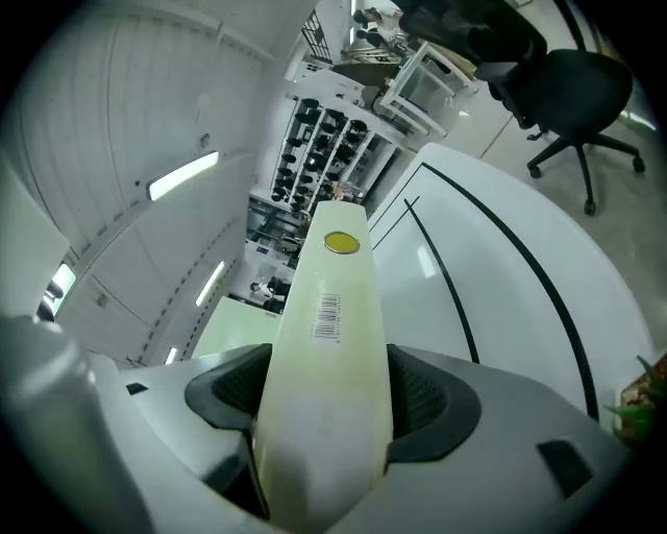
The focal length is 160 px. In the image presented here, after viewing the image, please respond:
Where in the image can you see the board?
(328, 344)

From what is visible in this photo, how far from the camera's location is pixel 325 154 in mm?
2368

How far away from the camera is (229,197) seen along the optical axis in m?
2.859

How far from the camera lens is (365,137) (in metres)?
2.116

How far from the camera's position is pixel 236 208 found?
3269mm

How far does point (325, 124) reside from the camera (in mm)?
1991

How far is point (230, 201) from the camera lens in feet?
9.756
